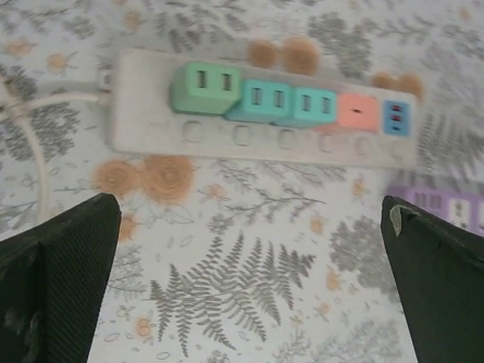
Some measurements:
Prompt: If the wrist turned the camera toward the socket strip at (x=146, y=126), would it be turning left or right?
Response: Left.

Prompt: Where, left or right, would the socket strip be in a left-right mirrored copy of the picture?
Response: Right.

